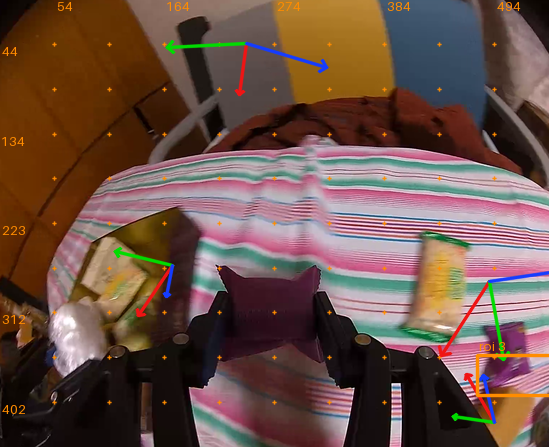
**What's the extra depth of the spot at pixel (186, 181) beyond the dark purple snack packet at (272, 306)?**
About 12.1 inches further away.

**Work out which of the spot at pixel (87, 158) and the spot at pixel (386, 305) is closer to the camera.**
The spot at pixel (386, 305) is nearer.

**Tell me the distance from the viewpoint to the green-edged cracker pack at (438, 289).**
Estimated at 5.9 inches.

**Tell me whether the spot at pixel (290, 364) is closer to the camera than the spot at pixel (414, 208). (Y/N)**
Y.

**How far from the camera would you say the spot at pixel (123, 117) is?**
Roughly 34.9 inches.

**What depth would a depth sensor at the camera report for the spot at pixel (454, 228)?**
The depth is 7.6 inches.

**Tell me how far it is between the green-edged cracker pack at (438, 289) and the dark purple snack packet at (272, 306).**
About 6.2 inches.

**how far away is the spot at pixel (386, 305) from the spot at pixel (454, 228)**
They're about 5.0 inches apart.

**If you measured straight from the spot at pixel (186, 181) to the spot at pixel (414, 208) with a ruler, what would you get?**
~15.4 inches

